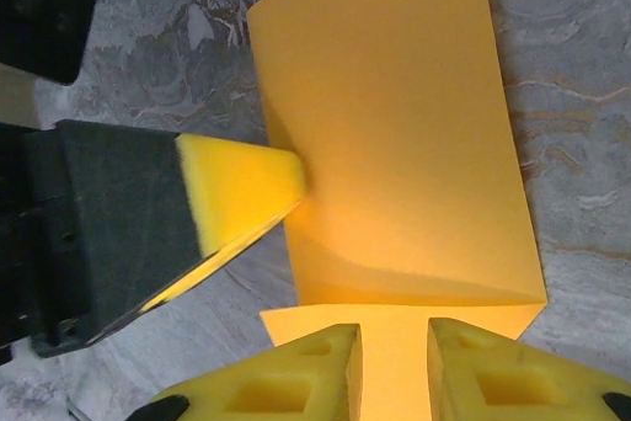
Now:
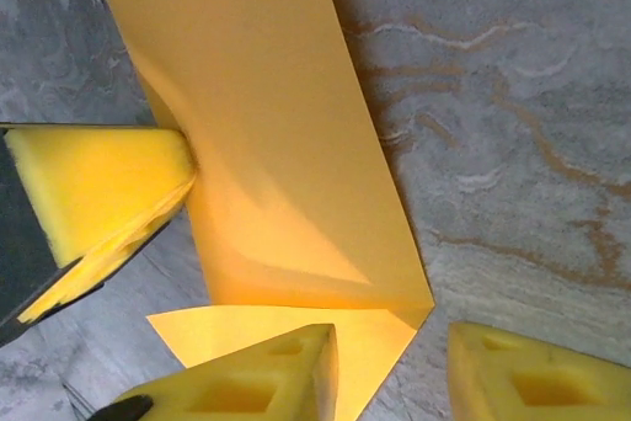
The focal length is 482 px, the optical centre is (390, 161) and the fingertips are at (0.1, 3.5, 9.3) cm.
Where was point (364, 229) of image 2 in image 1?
[485, 239]
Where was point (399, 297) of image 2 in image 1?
[513, 296]
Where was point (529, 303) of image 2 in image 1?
out of view
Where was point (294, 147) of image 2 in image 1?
[428, 170]
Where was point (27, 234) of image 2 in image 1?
[178, 224]
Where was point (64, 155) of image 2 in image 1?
[219, 161]
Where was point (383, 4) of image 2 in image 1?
[529, 65]
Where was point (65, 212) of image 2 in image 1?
[214, 208]
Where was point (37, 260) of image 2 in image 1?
[183, 248]
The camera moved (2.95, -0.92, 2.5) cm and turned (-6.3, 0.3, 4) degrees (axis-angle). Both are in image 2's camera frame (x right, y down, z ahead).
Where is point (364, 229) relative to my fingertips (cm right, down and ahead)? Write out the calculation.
Match in image 1: (485, 239)
Lens distortion: small
Without the rotation = (485, 239) rotated by (6.3, -0.3, -4) degrees = (485, 179)
Parallax in x = 485 - 364 = 121 px
Pixels from centre = 485 - 390 = 95 px
Depth = (focal length * move right - pixels from centre * move ahead) / parallax = (482 * 2.95 - 95 * 2.5) / 121 = (1421.9 - 237.5) / 121 = 1184.4 / 121 = 9.8 cm
Right of the camera = (x - centre x) * depth / focal length = (364 - 390) * 9.8 / 482 = -0.5 cm
Down from the camera = (y - centre y) * depth / focal length = (229 - 161) * 9.8 / 482 = 1.4 cm
Offset = (right, down, depth) - fingertips = (-0.5, 1.4, 9.8) - (0.1, 3.5, 9.3) = (-0.6, -2.1, 0.5) cm
Is that point where the fingertips would close? maybe
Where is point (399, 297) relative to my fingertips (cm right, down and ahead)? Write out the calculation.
Match in image 1: (513, 296)
Lens distortion: small
Without the rotation = (513, 296) rotated by (6.3, -0.3, -4) degrees = (515, 232)
Parallax in x = 515 - 399 = 116 px
Pixels from centre = 515 - 390 = 125 px
Depth = (focal length * move right - pixels from centre * move ahead) / parallax = (482 * 2.95 - 125 * 2.5) / 116 = (1421.9 - 312.5) / 116 = 1109.4 / 116 = 9.6 cm
Right of the camera = (x - centre x) * depth / focal length = (399 - 390) * 9.6 / 482 = 0.2 cm
Down from the camera = (y - centre y) * depth / focal length = (297 - 161) * 9.6 / 482 = 2.7 cm
Offset = (right, down, depth) - fingertips = (0.2, 2.7, 9.6) - (0.1, 3.5, 9.3) = (0.1, -0.8, 0.3) cm
Is that point where the fingertips would close? maybe
